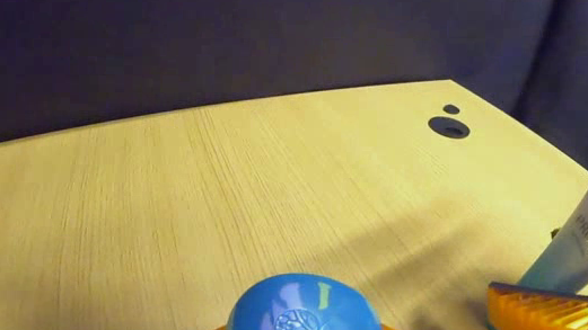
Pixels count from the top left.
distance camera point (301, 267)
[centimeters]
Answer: 24.9 cm, roughly.
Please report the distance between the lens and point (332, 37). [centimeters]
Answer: Close to 41.1 cm.
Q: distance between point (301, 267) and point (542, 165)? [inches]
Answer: That's roughly 13.9 in.
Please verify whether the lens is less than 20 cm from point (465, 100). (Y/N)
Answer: N
